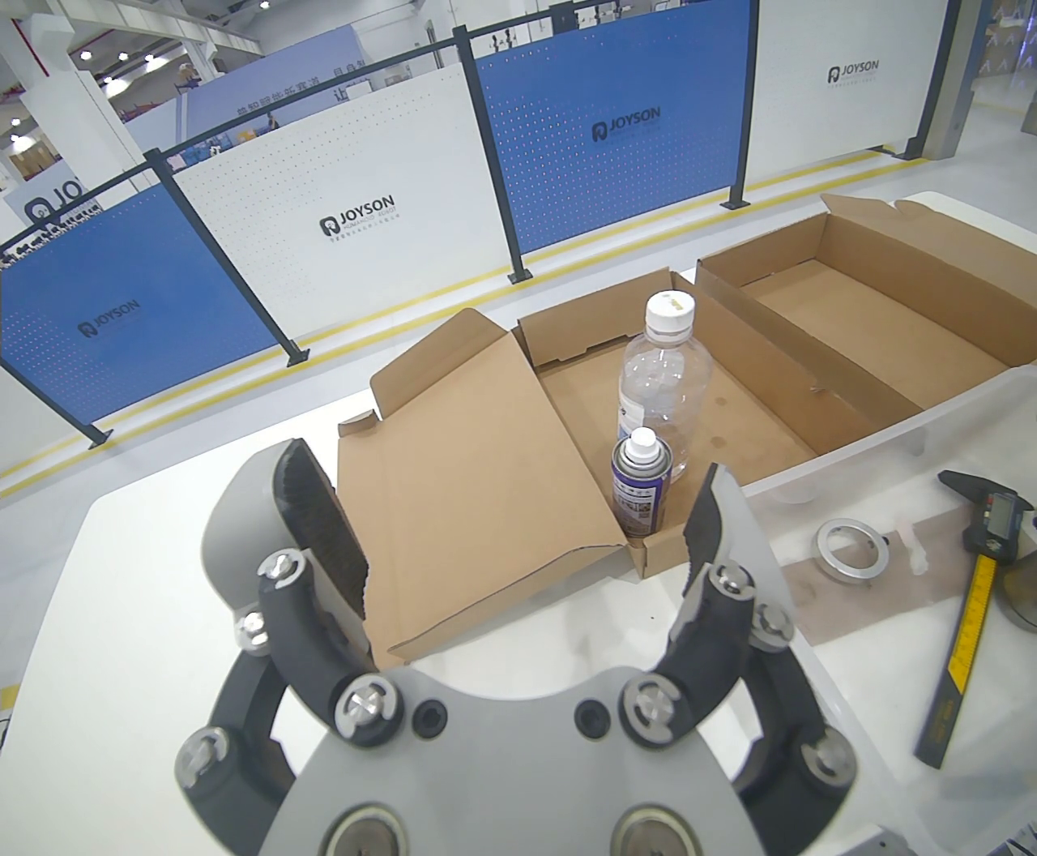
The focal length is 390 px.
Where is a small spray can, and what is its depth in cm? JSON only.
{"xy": [639, 486], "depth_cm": 28.5}
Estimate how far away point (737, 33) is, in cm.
174.7
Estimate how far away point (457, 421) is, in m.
0.436
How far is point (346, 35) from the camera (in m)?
1.788
